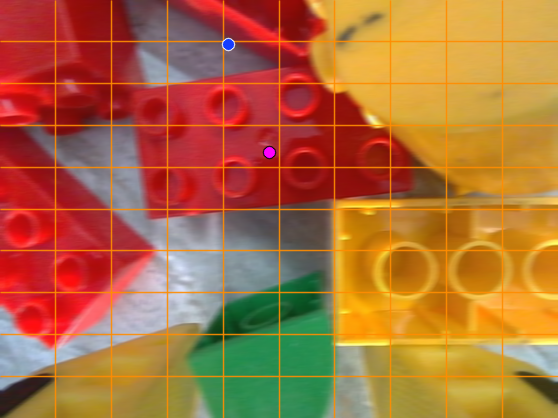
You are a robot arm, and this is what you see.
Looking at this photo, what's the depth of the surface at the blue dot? The distance from the camera to the surface at the blue dot is 3.8 inches.
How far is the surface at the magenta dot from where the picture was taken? From the lens, the surface at the magenta dot is about 3.1 inches away.
